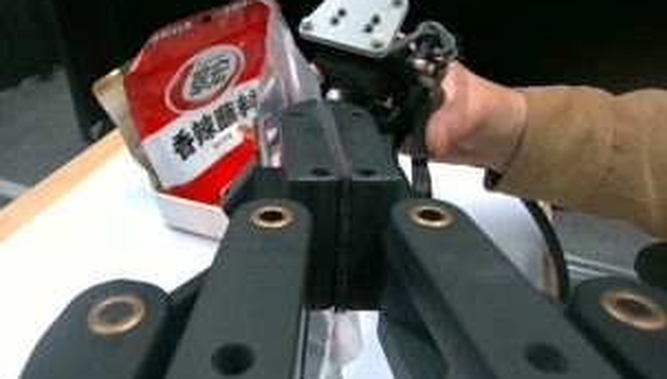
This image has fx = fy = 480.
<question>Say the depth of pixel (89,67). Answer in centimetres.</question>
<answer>144.3</answer>
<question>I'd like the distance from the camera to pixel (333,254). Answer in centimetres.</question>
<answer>9.1</answer>
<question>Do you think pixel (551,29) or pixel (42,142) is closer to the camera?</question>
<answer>pixel (551,29)</answer>
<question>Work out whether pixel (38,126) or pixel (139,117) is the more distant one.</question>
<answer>pixel (38,126)</answer>
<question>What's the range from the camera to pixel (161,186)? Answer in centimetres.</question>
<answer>45.7</answer>
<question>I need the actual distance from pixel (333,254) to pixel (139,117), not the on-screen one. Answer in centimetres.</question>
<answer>35.0</answer>
